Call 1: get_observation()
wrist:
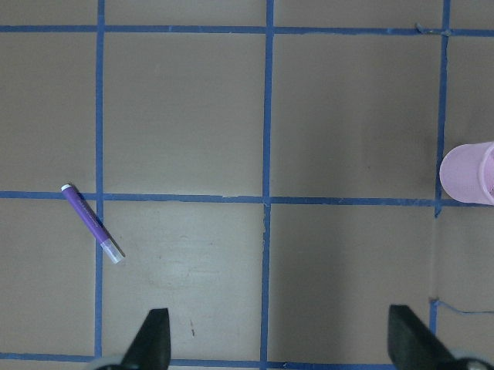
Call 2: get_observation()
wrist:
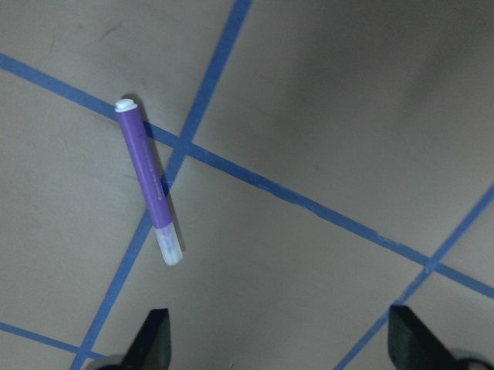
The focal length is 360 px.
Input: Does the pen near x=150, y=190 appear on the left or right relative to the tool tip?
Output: Left
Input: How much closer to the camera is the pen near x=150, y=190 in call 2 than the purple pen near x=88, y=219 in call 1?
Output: 246 mm
